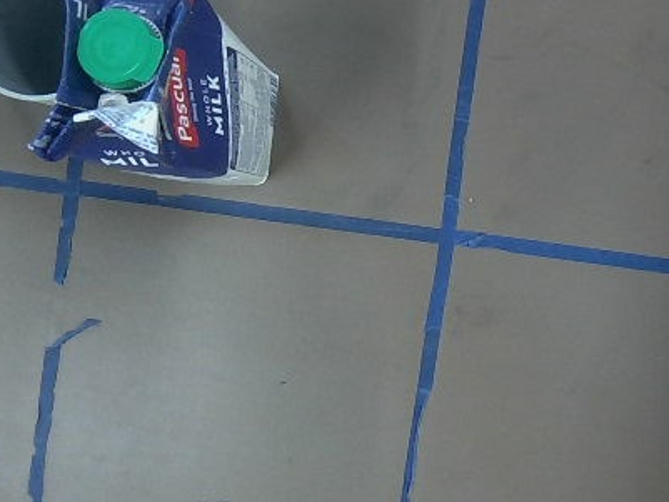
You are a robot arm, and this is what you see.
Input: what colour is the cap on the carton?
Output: The cap is green.
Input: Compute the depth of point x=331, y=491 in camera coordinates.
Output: Somewhere near 51.9 centimetres.
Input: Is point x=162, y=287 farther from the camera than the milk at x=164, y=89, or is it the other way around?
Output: Point x=162, y=287, it's more distant.
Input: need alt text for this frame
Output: A carton of Pascual whole milk sits at the upper left of a brownish-grey surface marked with blue tape lines.
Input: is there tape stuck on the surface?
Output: Yes, several strips.
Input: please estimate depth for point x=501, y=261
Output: Maybe 49.8 centimetres.
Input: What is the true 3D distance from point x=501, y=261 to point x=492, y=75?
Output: approx 12.1 centimetres
